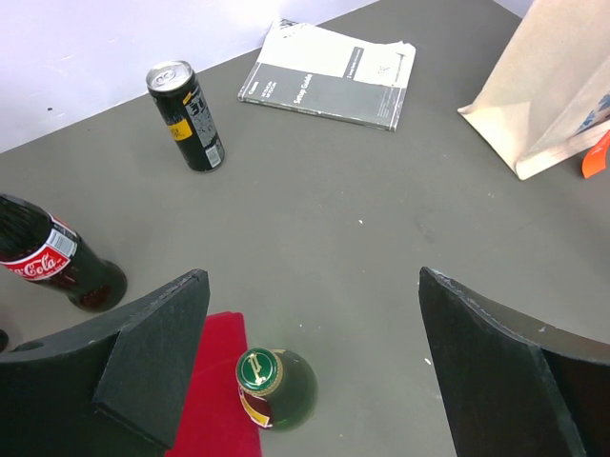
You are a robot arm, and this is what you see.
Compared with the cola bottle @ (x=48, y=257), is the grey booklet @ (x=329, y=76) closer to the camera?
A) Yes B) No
B
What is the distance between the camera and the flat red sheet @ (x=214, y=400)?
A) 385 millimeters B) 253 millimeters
A
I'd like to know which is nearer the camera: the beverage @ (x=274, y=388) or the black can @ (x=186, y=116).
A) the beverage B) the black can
A
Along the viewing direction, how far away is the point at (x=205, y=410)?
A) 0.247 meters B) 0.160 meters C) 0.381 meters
C
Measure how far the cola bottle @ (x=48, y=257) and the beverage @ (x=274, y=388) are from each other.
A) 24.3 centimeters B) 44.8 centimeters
A
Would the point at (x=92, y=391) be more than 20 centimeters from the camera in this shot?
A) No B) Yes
A
